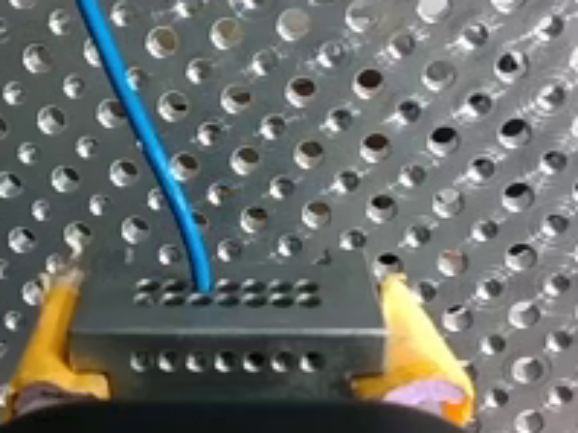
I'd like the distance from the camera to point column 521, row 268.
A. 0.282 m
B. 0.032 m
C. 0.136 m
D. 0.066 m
A. 0.282 m
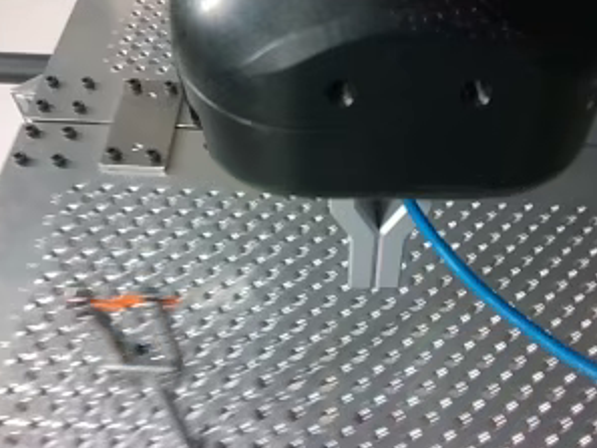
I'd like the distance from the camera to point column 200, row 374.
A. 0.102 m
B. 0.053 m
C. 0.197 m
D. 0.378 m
D. 0.378 m
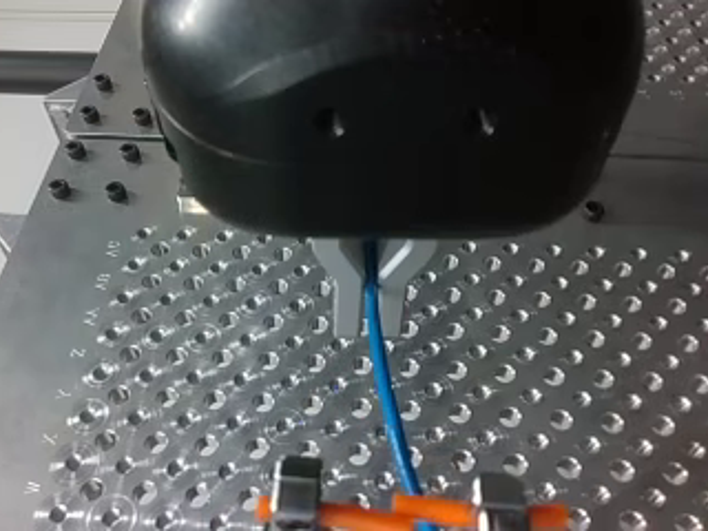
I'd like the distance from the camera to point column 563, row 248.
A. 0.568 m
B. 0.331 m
B. 0.331 m
